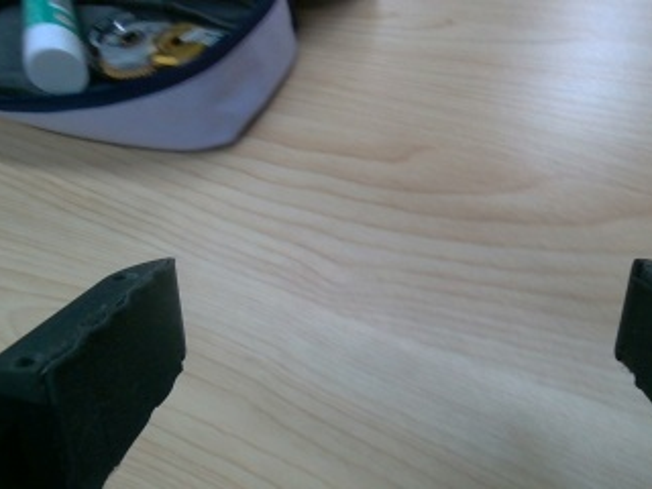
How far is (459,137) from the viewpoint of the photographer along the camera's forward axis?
0.626 ft

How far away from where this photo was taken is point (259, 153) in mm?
205

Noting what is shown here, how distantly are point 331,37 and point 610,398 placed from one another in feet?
0.716

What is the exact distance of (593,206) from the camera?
0.161m

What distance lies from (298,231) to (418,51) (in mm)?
124

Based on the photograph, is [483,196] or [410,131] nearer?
[483,196]

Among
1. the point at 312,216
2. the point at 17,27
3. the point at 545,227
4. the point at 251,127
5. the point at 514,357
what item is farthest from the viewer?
the point at 17,27

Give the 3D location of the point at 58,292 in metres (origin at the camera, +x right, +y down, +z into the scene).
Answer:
(-0.104, 0.019, 0.180)

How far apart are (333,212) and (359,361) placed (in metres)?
0.062

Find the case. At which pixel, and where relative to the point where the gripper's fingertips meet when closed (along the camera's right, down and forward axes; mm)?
[176, 102], offset (-79, -65, 75)

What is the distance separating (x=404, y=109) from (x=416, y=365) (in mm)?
123

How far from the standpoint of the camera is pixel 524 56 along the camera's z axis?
21.4 cm

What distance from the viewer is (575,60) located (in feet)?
0.679

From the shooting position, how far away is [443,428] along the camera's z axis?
0.129m

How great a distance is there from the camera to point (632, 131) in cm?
17.7

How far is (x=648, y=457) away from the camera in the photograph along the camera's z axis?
0.115m

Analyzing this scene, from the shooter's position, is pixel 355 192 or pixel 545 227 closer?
pixel 545 227

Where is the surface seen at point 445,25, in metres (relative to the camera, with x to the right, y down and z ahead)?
(0.066, -0.121, 0.238)
